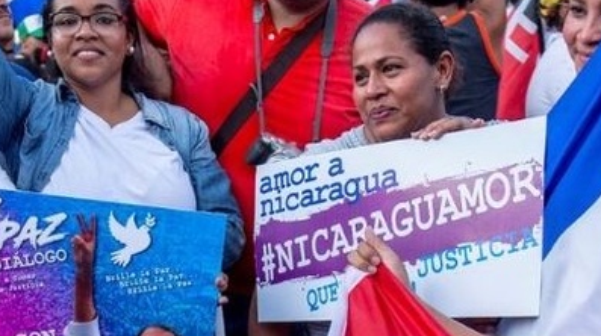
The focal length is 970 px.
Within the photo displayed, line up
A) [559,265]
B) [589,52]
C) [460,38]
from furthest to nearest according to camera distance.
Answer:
[460,38] > [589,52] > [559,265]

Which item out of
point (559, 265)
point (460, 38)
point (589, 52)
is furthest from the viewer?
point (460, 38)

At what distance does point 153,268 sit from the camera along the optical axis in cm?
240

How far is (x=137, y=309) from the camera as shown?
7.88 ft

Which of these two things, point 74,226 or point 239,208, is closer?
point 74,226

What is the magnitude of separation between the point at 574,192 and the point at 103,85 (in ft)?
4.31

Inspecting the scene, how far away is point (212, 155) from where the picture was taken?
2789mm

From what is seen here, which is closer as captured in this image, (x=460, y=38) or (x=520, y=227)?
(x=520, y=227)

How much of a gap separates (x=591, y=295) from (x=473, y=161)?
1.34 feet

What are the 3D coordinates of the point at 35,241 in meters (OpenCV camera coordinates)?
(-0.65, 0.18, 2.36)

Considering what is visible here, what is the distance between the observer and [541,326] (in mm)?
2146

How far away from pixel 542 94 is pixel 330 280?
3.83ft

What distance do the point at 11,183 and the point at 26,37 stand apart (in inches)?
183

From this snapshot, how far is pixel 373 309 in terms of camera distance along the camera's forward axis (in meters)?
2.07

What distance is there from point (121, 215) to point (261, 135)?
0.64 metres

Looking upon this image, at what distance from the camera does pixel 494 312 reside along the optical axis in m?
2.17

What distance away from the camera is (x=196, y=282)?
2.41 m

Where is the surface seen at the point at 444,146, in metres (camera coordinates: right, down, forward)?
(0.33, -0.05, 2.30)

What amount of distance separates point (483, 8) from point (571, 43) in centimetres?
195

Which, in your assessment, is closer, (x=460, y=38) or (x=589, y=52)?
(x=589, y=52)

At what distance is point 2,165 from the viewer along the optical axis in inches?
107

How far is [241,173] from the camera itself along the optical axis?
114 inches

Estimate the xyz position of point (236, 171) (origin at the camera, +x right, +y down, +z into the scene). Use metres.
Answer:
(-0.19, 0.01, 2.90)
